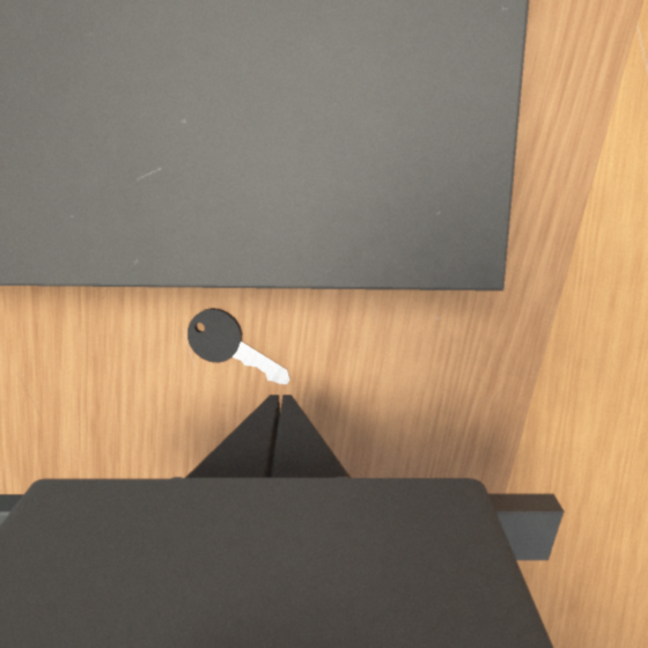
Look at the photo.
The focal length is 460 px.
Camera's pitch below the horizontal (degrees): 74
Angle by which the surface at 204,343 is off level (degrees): 0
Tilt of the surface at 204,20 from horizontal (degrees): 0
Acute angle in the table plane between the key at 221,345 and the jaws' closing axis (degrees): 22
